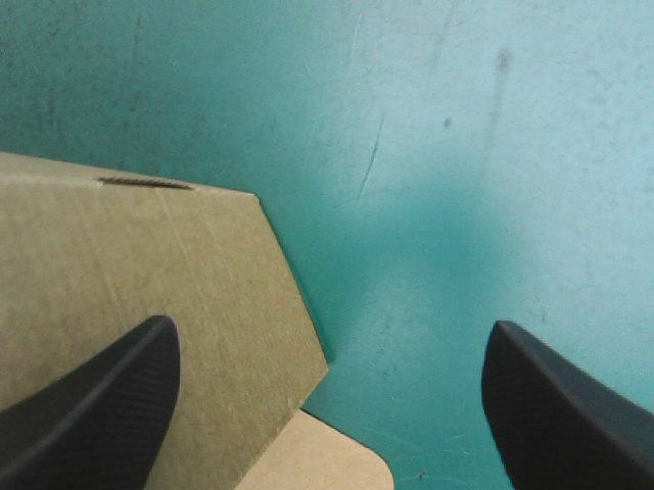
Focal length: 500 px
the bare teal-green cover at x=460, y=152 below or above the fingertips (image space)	above
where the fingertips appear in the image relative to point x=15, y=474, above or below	above
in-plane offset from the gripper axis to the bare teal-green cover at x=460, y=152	right by 6.4cm, then up by 1.8cm
